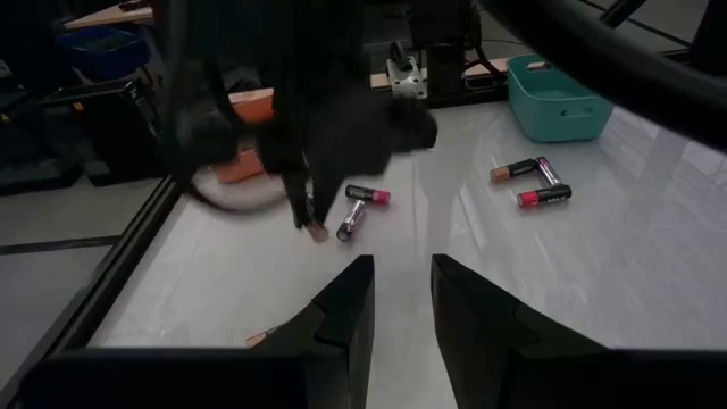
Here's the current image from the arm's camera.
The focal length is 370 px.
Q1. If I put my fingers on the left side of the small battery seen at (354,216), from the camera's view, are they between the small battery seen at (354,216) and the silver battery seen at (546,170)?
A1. No

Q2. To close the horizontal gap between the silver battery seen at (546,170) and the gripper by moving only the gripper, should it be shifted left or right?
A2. Right

